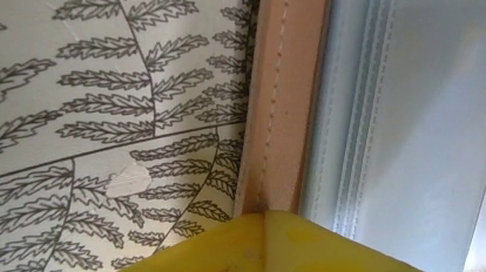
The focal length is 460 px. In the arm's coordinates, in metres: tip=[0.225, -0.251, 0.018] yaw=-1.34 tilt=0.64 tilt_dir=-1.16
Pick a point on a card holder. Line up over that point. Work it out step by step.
Card holder: at (424, 111)
Where the gripper would land: (253, 224)
Error right in the picture ≈ 0.037 m
Error up in the picture ≈ 0.020 m
Picture right, in the arm's axes = (cos(yaw), sin(yaw)) = (cos(-1.34), sin(-1.34)) = (0.229, -0.973)
Picture up, in the arm's axes = (-sin(yaw), cos(yaw)) = (0.973, 0.229)
Move = error right × picture right + error up × picture up = 0.037 × (0.229, -0.973) + 0.020 × (0.973, 0.229) = (0.028, -0.031) m
New position = tip + move = (0.225, -0.251) + (0.028, -0.031) = (0.253, -0.282) m
Length of the move = √(0.028² + (-0.031)²) = 0.042 m
Lined up before moving (within 0.02 m)? 0.042 ≥ 0.02, so no
